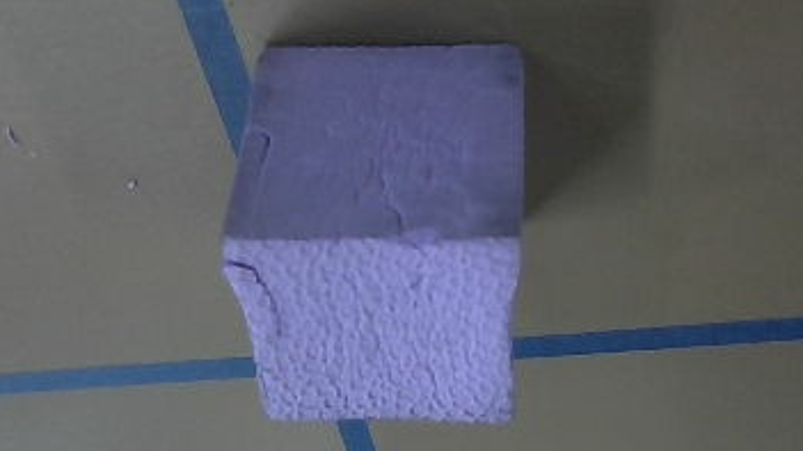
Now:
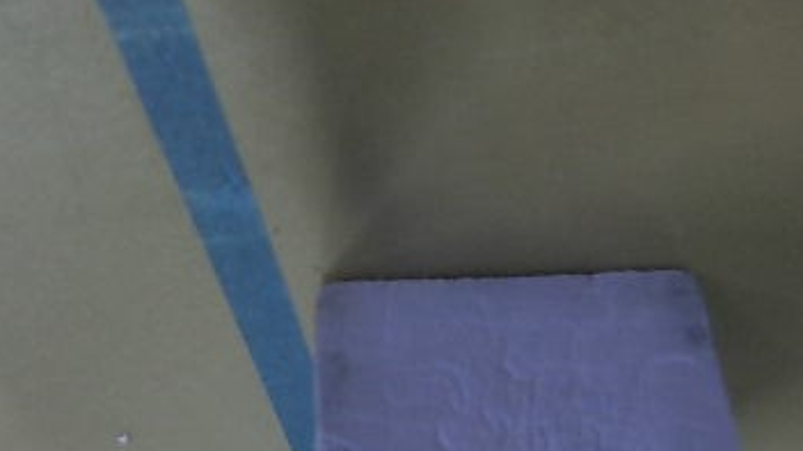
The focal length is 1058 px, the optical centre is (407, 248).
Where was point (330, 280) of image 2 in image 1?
[270, 45]
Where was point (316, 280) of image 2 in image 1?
[260, 44]
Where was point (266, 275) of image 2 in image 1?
[226, 42]
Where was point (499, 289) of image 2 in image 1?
[383, 53]
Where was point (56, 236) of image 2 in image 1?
[84, 5]
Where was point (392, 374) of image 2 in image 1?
[301, 96]
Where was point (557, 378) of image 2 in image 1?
[410, 100]
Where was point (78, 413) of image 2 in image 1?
[100, 161]
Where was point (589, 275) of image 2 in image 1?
[447, 46]
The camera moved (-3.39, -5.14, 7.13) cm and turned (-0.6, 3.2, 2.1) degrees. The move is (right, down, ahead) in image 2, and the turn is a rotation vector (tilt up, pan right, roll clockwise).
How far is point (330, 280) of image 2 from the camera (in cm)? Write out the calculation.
Match in image 1: (270, 45)
Lens distortion: small
Without the rotation = (270, 45) rotated by (0.6, -3.2, -2.1) degrees = (201, 38)
Parallax in y = 38 - 280 = -242 px
Pixels from centre = 38 - 248 = -210 px
Depth = (focal length * move down - pixels from centre * move ahead) / parallax = (1058 * (-5.14) - (-210) * 7.13) / (-242) = (-5438.12 - (-1497.3)) / (-242) = -3940.82 / (-242) = 16.3 cm
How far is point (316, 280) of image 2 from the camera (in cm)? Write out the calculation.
Match in image 1: (260, 44)
Lens distortion: small
Without the rotation = (260, 44) rotated by (0.6, -3.2, -2.1) degrees = (191, 37)
Parallax in y = 37 - 280 = -243 px
Pixels from centre = 37 - 248 = -211 px
Depth = (focal length * move down - pixels from centre * move ahead) / parallax = (1058 * (-5.14) - (-211) * 7.13) / (-243) = (-5438.12 - (-1504.43)) / (-243) = -3933.69 / (-243) = 16.2 cm
